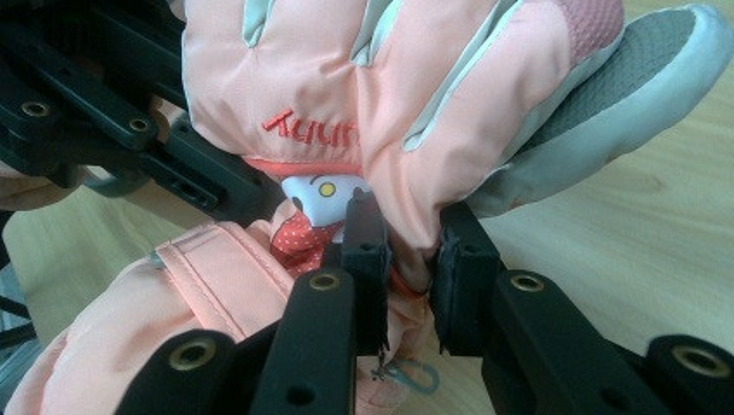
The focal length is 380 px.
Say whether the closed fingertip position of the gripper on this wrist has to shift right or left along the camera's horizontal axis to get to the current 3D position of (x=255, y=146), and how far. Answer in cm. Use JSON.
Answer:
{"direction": "left", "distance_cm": 3.8}

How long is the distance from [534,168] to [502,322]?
1.46 inches

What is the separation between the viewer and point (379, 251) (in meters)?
0.077

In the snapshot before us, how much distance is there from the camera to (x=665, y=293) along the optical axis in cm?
18.0

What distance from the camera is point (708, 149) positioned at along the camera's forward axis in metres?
0.204

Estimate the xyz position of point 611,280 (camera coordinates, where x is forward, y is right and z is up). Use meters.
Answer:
(0.190, 0.125, -0.037)

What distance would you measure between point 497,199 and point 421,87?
0.113 feet

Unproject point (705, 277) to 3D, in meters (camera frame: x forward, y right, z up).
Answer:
(0.177, 0.162, -0.033)

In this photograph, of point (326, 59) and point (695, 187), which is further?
point (695, 187)

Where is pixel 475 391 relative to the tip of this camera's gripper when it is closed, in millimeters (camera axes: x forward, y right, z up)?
(75, 46, -84)

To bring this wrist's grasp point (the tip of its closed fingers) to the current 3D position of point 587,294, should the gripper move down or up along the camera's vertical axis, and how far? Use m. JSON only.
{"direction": "down", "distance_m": 0.036}

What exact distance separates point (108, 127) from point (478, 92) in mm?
96

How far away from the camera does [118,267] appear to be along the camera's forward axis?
0.323 metres

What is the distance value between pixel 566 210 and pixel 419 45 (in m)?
0.177

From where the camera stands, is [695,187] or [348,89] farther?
[695,187]

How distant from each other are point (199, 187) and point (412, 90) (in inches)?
2.43

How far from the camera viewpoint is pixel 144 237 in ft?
1.082

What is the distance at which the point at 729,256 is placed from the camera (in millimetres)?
178

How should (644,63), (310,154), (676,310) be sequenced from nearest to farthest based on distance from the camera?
(644,63), (310,154), (676,310)

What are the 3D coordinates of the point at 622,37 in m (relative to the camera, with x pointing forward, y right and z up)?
(0.074, 0.051, 0.034)

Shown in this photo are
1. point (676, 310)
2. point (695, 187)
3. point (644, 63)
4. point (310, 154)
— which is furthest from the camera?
point (695, 187)

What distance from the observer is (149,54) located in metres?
0.133

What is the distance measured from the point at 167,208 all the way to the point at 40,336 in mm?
146

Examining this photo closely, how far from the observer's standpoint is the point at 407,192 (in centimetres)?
8.9

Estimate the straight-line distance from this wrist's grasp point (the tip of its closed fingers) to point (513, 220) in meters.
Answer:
0.136

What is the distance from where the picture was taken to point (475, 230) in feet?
0.268

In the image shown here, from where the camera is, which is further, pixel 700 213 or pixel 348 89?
pixel 700 213
